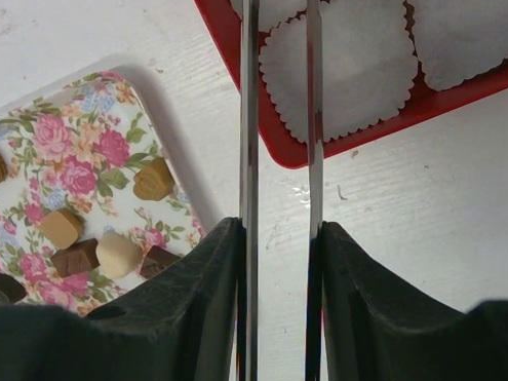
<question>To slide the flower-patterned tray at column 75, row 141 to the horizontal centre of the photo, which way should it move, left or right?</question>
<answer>right</answer>
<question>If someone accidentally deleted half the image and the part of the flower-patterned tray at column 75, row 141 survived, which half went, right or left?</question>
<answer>right</answer>
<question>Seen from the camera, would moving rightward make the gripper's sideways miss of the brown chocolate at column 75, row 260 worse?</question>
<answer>yes</answer>
